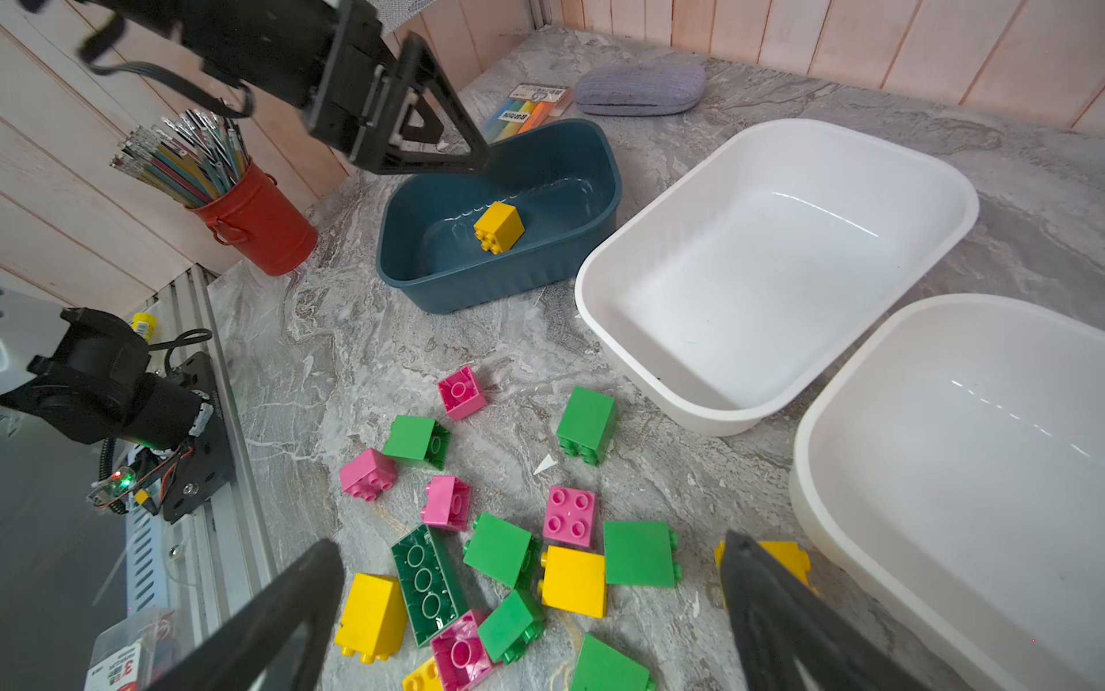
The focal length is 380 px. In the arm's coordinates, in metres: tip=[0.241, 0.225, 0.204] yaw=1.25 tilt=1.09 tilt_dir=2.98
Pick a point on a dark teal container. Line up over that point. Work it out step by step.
Dark teal container: pixel (478, 281)
Going straight down, the gripper lands at: (604, 593)
Error right in the image: about -0.085 m
Error up in the image: about 0.232 m
Image right, in the arm's axes = (cos(yaw), sin(yaw)) = (cos(1.25), sin(1.25)) = (0.315, 0.949)
Image up, in the arm's axes = (-sin(yaw), cos(yaw)) = (-0.949, 0.315)
Move = error right * image right + error up * image up = -0.085 * (0.315, 0.949) + 0.232 * (-0.949, 0.315) = (-0.247, -0.008) m
New position = tip + move = (0.241, 0.225) + (-0.247, -0.008) = (-0.006, 0.217) m
Distance to move = sqrt((-0.247)^2 + (-0.008)^2) = 0.247 m
Lined up to begin with (within 0.02 m)? 0.247 >= 0.02, so no
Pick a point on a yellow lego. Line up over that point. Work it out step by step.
Yellow lego: pixel (498, 228)
Going straight down, the gripper lands at: (604, 593)
Error right in the image: about -0.070 m
Error up in the image: about 0.302 m
Image right, in the arm's axes = (cos(yaw), sin(yaw)) = (cos(1.25), sin(1.25)) = (0.315, 0.949)
Image up, in the arm's axes = (-sin(yaw), cos(yaw)) = (-0.949, 0.315)
Move = error right * image right + error up * image up = -0.070 * (0.315, 0.949) + 0.302 * (-0.949, 0.315) = (-0.309, 0.029) m
New position = tip + move = (0.241, 0.225) + (-0.309, 0.029) = (-0.068, 0.254) m
Distance to move = sqrt((-0.309)^2 + 0.029^2) = 0.310 m
Lined up to begin with (within 0.02 m)? 0.310 >= 0.02, so no
